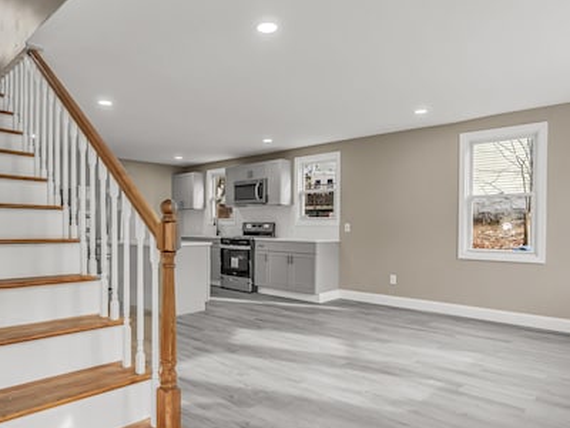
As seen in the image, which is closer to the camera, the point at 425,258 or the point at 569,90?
the point at 569,90

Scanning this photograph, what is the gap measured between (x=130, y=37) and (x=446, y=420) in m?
3.19

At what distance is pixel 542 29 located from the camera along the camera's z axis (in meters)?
3.07

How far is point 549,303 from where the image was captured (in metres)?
4.80

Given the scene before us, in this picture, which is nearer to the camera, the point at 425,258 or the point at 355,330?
the point at 355,330

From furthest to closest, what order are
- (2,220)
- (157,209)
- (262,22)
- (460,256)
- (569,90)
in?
(157,209) > (460,256) > (569,90) > (262,22) > (2,220)

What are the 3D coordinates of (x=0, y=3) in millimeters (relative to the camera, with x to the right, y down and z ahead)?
(-2281, -1683, 3278)

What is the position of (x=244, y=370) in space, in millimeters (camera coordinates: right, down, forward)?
(-314, 1179, 3160)

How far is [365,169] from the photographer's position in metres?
6.29

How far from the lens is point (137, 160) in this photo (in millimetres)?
8185

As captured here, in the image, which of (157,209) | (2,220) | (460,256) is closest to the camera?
(2,220)

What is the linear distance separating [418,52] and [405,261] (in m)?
3.13

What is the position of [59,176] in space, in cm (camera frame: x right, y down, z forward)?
(-143, -24, 258)

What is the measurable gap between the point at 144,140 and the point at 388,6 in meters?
4.53

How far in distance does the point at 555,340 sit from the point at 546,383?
1386mm

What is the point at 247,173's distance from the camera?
24.3ft

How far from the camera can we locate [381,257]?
19.9 ft

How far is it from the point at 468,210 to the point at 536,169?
818 mm

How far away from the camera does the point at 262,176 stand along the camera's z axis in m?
7.16

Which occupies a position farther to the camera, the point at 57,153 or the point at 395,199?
the point at 395,199

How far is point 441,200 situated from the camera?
560 centimetres

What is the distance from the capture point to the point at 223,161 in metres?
8.24

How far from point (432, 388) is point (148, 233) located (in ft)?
7.36
